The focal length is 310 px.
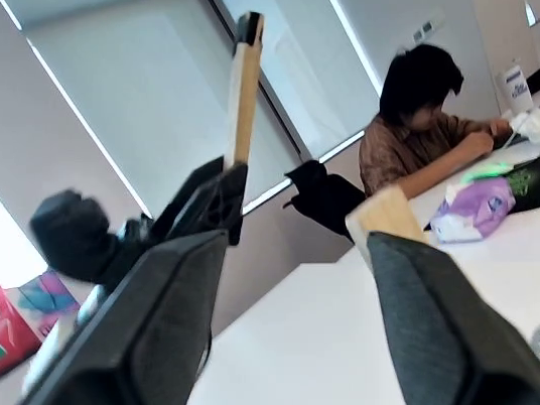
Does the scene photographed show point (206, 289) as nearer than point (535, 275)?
Yes

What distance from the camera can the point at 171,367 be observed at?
0.06 m

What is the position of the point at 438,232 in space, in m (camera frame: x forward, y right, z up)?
(0.590, 0.337, -0.059)

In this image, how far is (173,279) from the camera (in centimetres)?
6.6

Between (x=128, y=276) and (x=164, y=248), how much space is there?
1.1 centimetres

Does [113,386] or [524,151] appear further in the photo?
[524,151]

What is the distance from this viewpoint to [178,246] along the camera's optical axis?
0.256 feet

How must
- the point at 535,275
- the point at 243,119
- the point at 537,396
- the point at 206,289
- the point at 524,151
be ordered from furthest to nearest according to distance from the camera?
the point at 524,151
the point at 535,275
the point at 243,119
the point at 206,289
the point at 537,396

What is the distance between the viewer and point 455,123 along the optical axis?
116.2 cm

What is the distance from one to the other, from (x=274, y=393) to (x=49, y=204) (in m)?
0.41

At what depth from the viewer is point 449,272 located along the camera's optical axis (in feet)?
0.22

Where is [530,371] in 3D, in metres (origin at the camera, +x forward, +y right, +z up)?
(0.045, 0.042, -0.027)

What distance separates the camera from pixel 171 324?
2.49 inches

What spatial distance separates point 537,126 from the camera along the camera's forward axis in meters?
0.72

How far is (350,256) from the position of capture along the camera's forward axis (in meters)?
0.82

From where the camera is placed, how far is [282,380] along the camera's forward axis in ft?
1.57

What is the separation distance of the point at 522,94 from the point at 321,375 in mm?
1226

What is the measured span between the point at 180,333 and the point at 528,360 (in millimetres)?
66

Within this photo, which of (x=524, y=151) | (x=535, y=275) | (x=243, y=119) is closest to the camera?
(x=243, y=119)

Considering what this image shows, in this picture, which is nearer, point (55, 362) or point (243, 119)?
point (55, 362)

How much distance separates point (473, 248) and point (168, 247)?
58.1 cm

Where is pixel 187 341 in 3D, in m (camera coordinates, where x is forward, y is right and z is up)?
(0.069, -0.019, -0.032)

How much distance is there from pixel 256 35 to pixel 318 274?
716 mm
